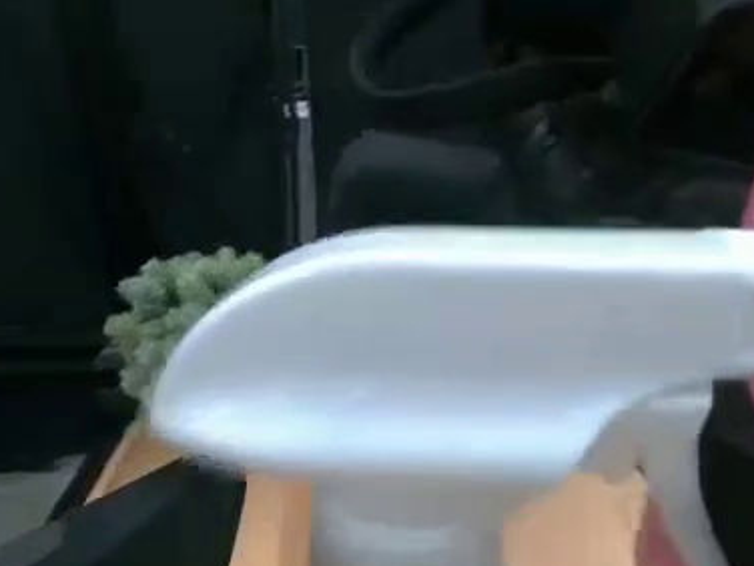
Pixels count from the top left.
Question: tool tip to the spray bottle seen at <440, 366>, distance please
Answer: about 35 millimeters

